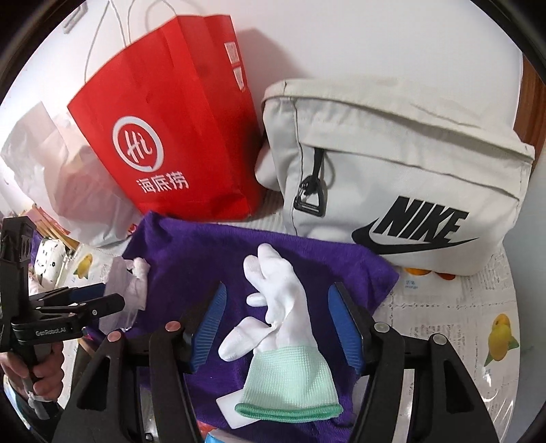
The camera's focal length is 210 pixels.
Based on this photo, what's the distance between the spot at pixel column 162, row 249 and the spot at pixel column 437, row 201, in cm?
35.3 cm or so.
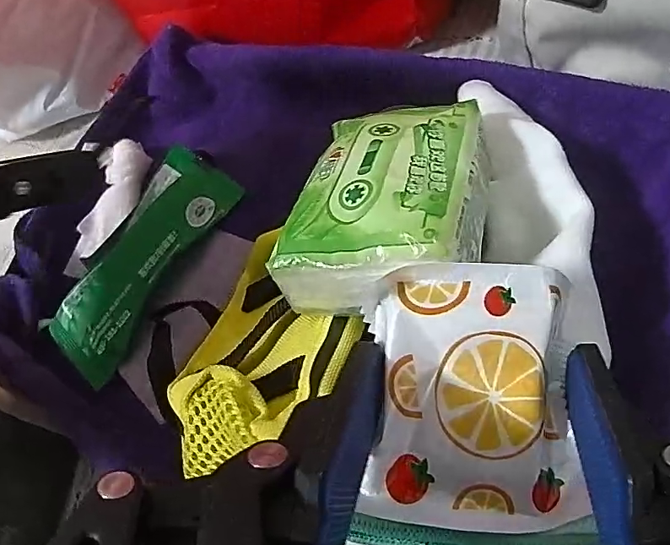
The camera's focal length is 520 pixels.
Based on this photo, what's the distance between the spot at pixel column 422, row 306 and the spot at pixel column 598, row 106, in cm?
12.2 cm or so.
